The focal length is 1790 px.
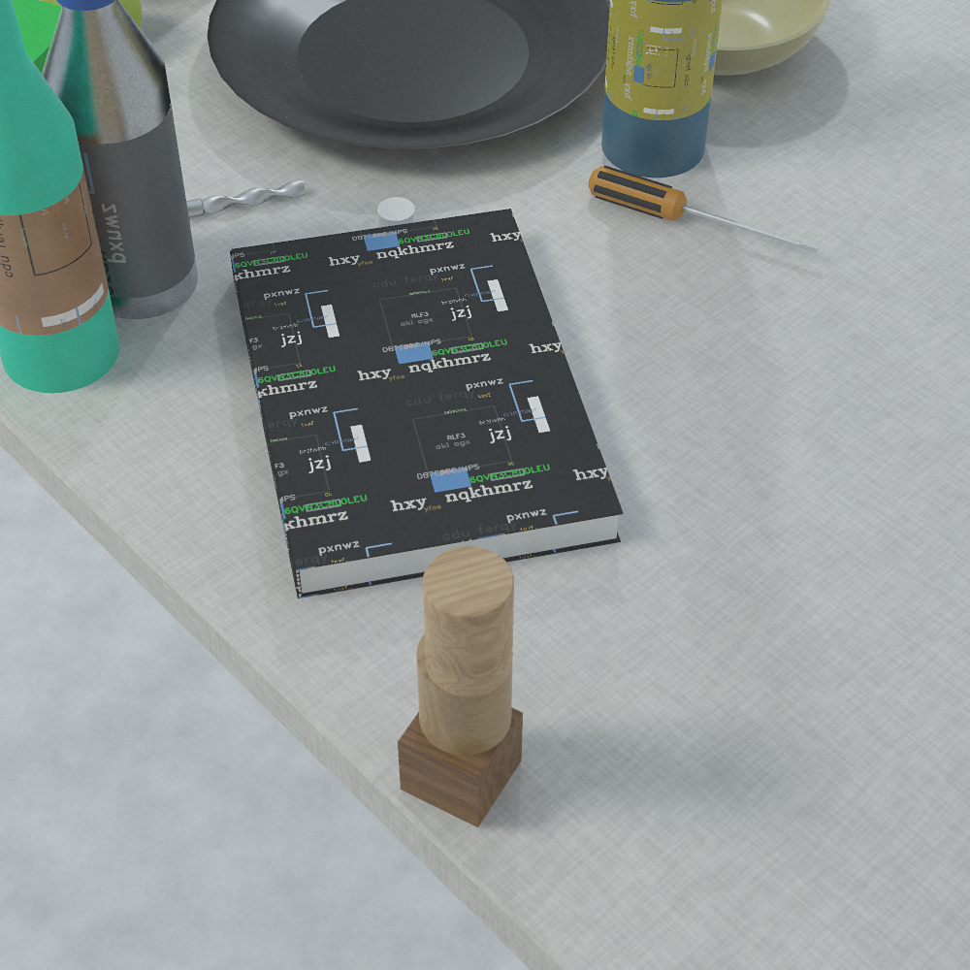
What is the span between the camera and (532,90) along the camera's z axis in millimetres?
1058

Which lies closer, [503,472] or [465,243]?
[503,472]

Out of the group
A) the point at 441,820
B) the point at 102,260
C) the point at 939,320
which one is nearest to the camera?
the point at 441,820

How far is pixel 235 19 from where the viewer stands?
42.84 inches

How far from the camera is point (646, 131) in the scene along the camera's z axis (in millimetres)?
995

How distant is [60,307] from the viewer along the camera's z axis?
2.832 ft

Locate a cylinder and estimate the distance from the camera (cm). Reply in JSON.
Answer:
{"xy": [468, 621], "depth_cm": 64.7}

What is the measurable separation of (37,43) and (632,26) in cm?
33.3

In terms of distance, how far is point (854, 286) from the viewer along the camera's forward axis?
3.140 feet

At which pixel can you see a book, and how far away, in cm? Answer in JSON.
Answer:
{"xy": [416, 402], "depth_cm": 86.9}

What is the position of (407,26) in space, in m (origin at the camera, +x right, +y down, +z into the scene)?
(-0.048, -0.284, 1.110)

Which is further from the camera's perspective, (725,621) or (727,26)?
(727,26)

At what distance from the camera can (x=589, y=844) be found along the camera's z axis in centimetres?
73.1

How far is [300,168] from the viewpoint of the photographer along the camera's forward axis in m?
1.02

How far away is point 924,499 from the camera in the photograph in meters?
0.86

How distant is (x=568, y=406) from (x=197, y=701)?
94.3 centimetres

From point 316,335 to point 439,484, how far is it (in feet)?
0.39

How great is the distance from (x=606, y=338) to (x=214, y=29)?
0.33 m

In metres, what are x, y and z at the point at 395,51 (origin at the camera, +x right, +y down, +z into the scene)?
(-0.055, -0.264, 1.092)
